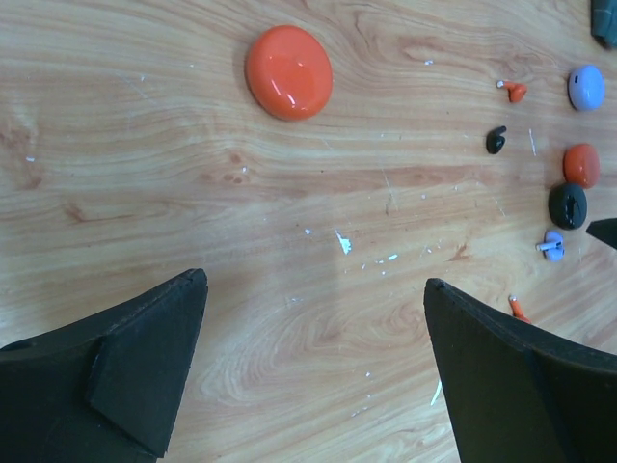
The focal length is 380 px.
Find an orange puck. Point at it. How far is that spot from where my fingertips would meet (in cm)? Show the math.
Where the fingertips would meet: pixel (312, 282), depth ≈ 14.9 cm
Orange puck: pixel (287, 63), depth ≈ 19.3 cm
Forward = object depth - fingertip depth = 19.3 - 14.9 = 4.4 cm
Right of the fingertips ≈ -1.3 cm
Down from the fingertips ≈ -10.7 cm
Total distance = sqrt(forward^2 + right^2 + down^2) = sqrt(4.4^2 + (-1.3)^2 + (-10.7)^2) = 11.6 cm
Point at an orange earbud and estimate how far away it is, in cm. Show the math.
Location: (517, 91)
Edges: (505, 81), (522, 98)
Span in pixels = sqrt((522 - 505)^2 + (98 - 81)^2) = 24 px
Real span ≈ 2.2 cm
Distance from the camera = focal length * real span / span in pixels = 380 * 2.2 / 24 = 34.8 cm
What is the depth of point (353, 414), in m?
0.237
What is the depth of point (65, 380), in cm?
6.8
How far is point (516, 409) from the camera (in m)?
0.079
